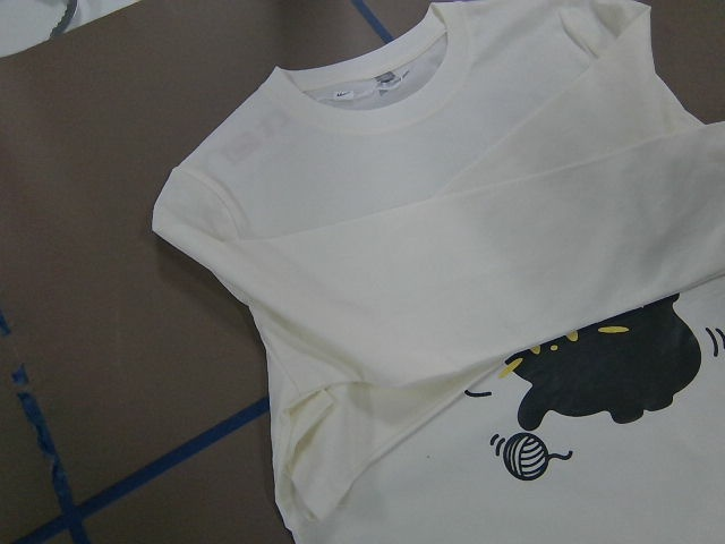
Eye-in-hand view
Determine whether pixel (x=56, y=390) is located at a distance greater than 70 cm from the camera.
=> no
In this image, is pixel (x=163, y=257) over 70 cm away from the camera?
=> no
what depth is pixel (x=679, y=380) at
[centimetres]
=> 38.2
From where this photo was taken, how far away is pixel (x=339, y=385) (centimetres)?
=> 37.2
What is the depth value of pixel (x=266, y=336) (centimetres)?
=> 38.4
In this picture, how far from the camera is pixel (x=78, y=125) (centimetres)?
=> 45.2
